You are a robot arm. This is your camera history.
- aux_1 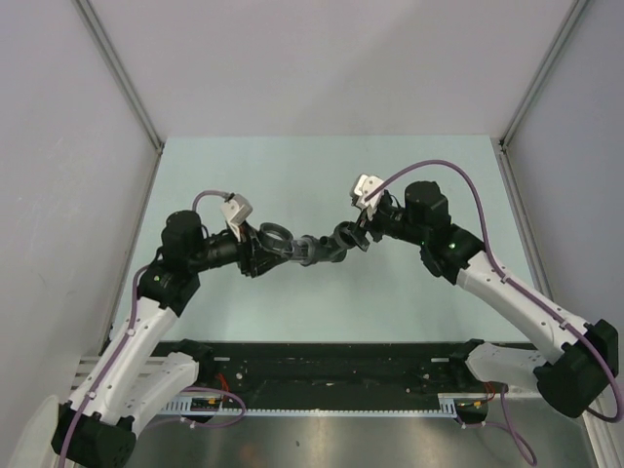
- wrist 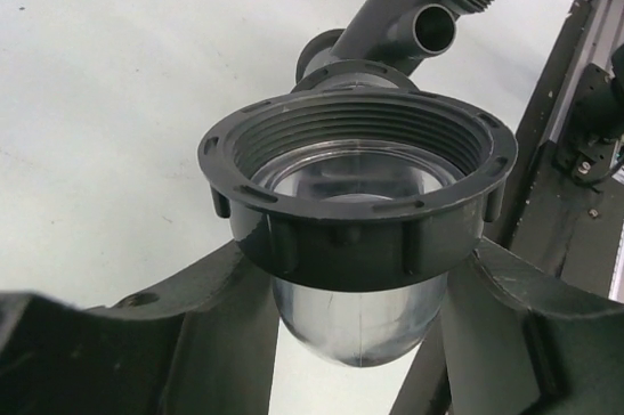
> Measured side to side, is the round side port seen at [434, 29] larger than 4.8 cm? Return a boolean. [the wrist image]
False
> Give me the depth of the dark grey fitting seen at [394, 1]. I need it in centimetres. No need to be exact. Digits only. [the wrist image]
22
